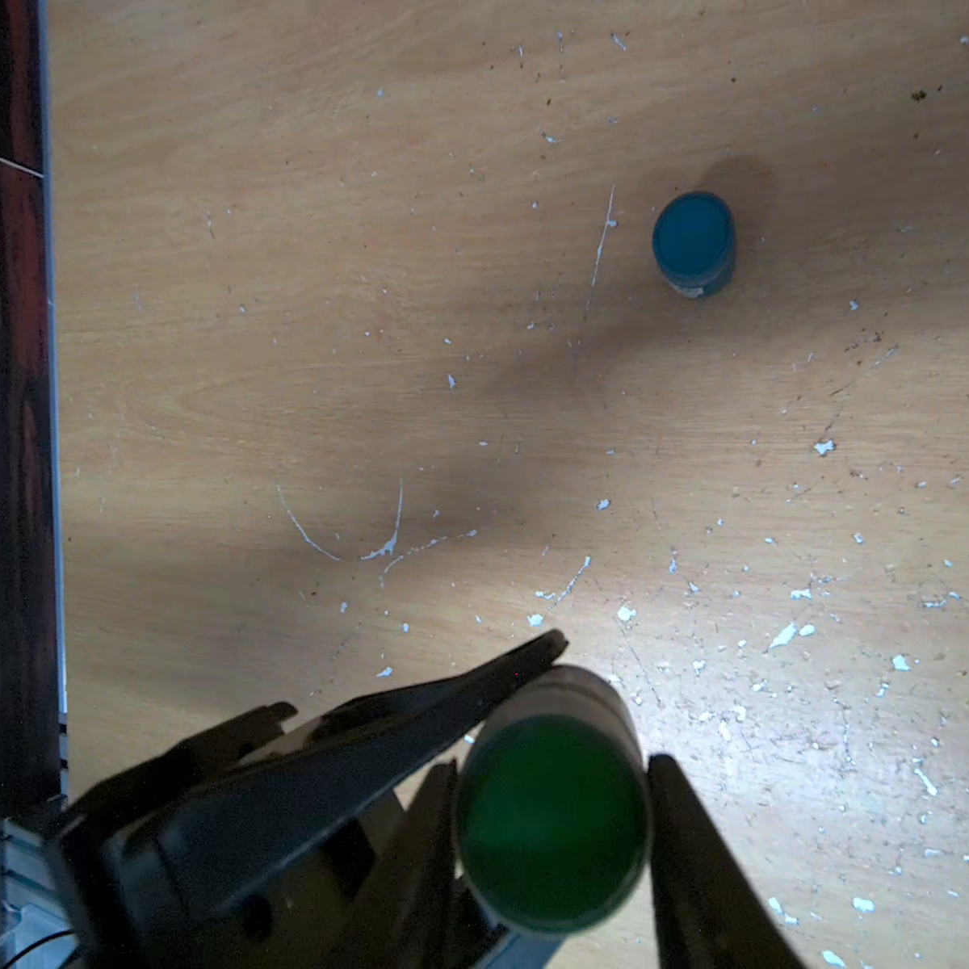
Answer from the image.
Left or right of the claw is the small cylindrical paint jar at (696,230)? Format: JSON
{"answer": "right"}
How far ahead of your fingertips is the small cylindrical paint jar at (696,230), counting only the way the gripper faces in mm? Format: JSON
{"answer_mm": 177}
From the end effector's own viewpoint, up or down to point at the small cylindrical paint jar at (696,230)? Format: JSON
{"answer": "up"}
